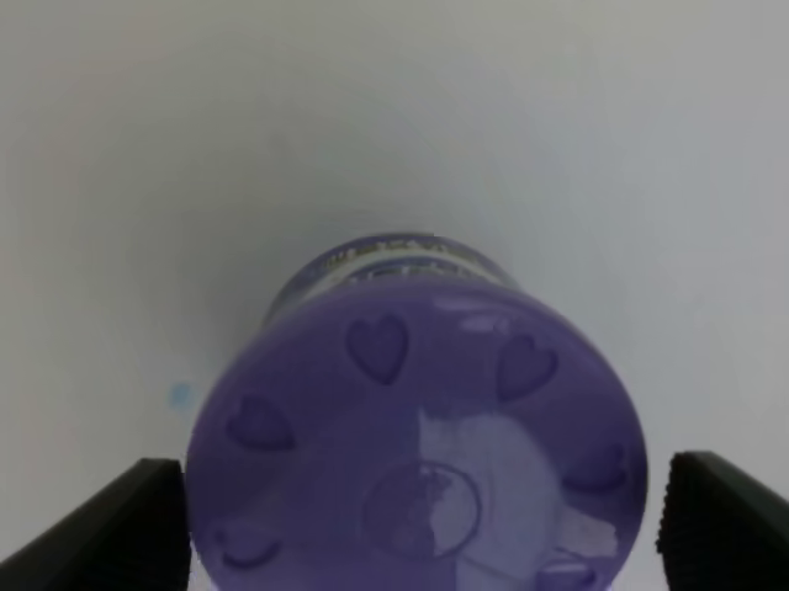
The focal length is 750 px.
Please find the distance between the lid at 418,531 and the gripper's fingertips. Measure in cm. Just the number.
1.2

